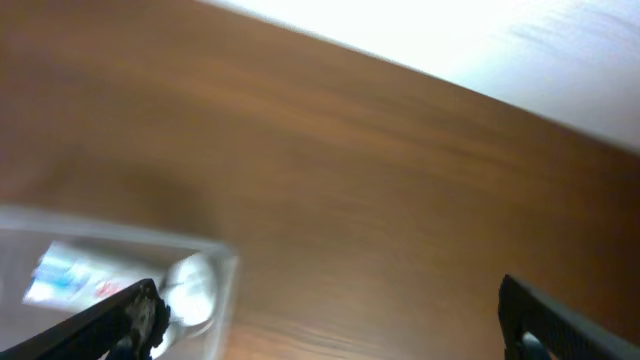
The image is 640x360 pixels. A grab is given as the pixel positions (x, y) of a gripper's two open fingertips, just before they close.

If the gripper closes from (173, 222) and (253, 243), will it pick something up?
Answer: No

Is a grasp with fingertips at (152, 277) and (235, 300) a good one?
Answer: Yes

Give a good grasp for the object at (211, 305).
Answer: [[160, 298], [230, 276]]

